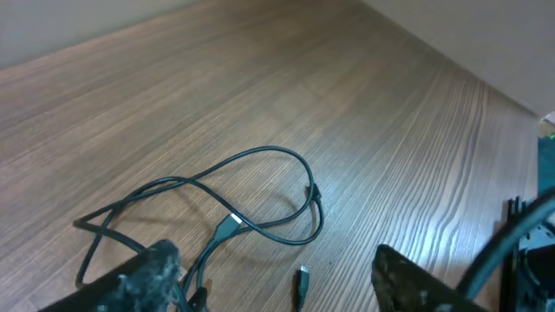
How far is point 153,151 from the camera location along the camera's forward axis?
37.4 centimetres

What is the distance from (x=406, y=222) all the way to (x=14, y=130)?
0.540 meters

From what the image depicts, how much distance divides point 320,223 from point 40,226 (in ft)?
1.041

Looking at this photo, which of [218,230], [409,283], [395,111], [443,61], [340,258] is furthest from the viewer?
[443,61]

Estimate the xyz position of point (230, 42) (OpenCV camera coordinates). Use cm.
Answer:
(-9.3, -22.4, 54.8)

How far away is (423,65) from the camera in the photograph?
2.353ft

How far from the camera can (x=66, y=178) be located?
0.324 m

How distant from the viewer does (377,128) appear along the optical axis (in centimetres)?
52.7

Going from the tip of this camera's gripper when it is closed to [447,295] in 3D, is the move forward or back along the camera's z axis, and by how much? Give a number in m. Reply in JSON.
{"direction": "back", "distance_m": 0.034}

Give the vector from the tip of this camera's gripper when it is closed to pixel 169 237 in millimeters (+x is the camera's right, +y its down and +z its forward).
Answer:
(-123, 58, 225)

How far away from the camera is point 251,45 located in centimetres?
56.2

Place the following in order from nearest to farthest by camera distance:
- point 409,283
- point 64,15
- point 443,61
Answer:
1. point 409,283
2. point 64,15
3. point 443,61

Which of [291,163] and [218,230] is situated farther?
[291,163]

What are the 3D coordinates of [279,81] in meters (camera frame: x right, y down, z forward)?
(0.003, -0.141, 0.525)

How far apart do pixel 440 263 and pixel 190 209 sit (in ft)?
1.180

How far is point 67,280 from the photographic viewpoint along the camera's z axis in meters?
0.272

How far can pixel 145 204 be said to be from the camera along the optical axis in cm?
33.3

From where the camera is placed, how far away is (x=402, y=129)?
0.548 meters

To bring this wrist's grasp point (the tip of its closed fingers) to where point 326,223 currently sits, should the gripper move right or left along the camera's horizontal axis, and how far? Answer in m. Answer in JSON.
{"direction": "right", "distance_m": 0.068}

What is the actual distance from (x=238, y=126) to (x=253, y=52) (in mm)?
195

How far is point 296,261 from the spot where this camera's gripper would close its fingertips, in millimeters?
270

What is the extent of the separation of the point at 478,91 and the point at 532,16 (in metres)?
0.185

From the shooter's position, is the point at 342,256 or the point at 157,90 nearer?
the point at 342,256

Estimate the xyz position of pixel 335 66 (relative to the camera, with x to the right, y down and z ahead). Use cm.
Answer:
(12.2, -19.4, 60.2)

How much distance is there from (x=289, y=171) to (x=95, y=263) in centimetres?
25.8

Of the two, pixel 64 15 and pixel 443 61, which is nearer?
pixel 64 15

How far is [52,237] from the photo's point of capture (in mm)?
288
